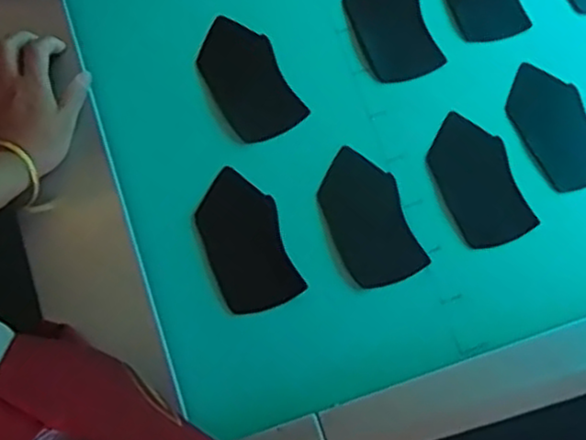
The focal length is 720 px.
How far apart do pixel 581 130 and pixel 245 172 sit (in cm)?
34.8

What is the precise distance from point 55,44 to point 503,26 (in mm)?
459

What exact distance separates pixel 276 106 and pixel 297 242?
0.14m

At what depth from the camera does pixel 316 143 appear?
28.39 inches

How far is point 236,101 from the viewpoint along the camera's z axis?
2.396 feet

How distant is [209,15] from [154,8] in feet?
0.19

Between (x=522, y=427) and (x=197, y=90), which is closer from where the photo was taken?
(x=522, y=427)

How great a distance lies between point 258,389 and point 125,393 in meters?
0.35

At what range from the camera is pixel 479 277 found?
0.69 meters

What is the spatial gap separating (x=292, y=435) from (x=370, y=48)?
1.311 feet

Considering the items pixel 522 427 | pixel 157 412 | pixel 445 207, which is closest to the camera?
pixel 157 412

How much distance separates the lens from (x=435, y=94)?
738 millimetres

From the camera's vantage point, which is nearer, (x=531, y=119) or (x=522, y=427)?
(x=522, y=427)

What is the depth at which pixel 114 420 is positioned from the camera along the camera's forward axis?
303mm

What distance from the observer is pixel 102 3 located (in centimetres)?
73.0

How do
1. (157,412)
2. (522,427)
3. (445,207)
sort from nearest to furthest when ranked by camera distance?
(157,412) < (522,427) < (445,207)

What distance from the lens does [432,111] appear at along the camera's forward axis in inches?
28.89

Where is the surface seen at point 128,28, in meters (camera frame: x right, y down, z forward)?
(-0.168, -0.196, 0.728)

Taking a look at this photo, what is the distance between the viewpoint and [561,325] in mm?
660

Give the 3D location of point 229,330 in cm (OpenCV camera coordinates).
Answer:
(-6.0, 10.4, 67.5)

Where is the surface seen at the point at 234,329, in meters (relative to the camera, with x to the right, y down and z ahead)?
(-0.055, 0.103, 0.675)

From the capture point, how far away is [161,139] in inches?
27.73

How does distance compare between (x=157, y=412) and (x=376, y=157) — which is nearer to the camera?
(x=157, y=412)
